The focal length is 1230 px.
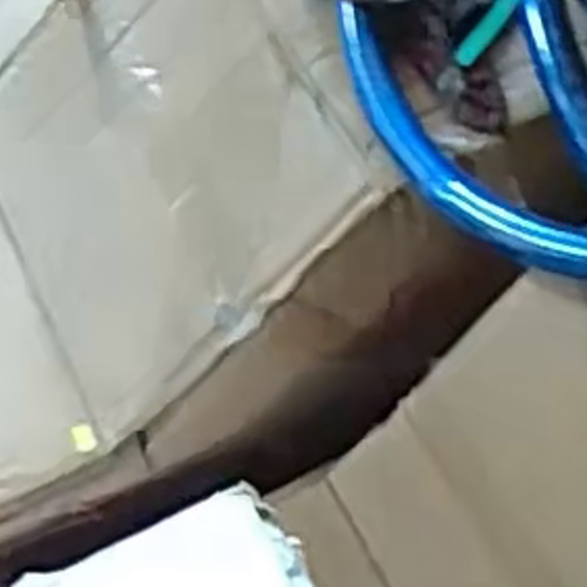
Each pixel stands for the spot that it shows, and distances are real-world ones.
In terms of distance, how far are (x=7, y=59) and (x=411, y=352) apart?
482mm

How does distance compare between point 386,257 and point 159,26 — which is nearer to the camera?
point 386,257

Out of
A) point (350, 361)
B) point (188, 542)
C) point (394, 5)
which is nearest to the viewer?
point (188, 542)

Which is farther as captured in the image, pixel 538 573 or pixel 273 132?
pixel 273 132

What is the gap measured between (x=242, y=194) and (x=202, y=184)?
47 mm

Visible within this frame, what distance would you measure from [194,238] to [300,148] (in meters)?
0.134

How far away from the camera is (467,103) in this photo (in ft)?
2.904

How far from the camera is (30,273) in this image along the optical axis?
1.108 m

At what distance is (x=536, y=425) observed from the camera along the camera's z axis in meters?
0.855

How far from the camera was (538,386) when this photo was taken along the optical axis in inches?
33.15

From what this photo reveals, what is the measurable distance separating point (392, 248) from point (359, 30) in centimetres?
16.8

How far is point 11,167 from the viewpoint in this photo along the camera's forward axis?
44.80 inches

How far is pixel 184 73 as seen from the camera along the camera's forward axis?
1032 mm

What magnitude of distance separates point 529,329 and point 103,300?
1.324 ft

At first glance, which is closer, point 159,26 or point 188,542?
point 188,542

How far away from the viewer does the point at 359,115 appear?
2.941 ft

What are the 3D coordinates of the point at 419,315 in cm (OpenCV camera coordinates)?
(9.7, 1.6, 96.8)

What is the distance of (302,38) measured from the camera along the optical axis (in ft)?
3.107

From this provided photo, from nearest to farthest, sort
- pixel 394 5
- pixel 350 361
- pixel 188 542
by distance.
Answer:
pixel 188 542
pixel 394 5
pixel 350 361

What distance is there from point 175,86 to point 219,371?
24.4cm

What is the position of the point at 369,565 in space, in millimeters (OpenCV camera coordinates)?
(57, 206, 985)

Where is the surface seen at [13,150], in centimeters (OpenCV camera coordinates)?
(-26.4, -13.4, 114.1)

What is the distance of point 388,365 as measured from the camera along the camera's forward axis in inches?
39.36
